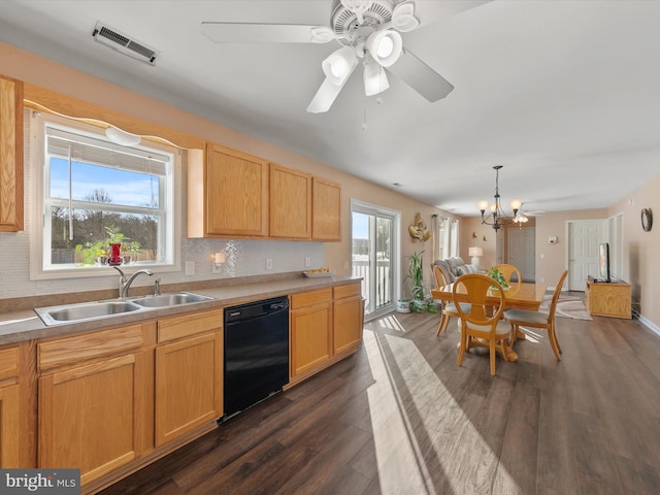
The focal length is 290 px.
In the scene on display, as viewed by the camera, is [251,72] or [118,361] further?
[251,72]

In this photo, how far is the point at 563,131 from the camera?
2.80 metres

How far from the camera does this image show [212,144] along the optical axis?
2.36 metres

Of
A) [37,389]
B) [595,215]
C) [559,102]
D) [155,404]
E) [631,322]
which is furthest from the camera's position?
[595,215]

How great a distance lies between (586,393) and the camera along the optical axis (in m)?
2.55

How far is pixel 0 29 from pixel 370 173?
3688 millimetres

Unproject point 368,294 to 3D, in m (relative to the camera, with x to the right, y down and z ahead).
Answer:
(0.68, 0.82, 5.08)

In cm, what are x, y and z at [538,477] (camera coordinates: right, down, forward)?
(117, 130, 163)

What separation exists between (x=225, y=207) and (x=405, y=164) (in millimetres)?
2534

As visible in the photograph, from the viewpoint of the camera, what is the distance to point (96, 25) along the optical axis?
1547 millimetres

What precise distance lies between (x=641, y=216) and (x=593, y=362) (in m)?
3.34

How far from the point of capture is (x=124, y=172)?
7.29ft

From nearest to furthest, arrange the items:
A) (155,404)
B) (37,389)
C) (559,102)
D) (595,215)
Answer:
(37,389) → (155,404) → (559,102) → (595,215)

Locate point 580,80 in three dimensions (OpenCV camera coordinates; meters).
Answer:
(1.69, -1.13, 1.96)

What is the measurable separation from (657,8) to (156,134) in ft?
9.57

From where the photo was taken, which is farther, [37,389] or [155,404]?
[155,404]

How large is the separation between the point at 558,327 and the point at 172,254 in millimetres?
5598

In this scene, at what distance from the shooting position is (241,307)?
219cm

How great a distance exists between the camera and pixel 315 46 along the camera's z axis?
5.53ft

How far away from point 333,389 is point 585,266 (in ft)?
29.1

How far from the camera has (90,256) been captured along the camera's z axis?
201cm

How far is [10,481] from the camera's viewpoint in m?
1.28

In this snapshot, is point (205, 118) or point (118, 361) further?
point (205, 118)
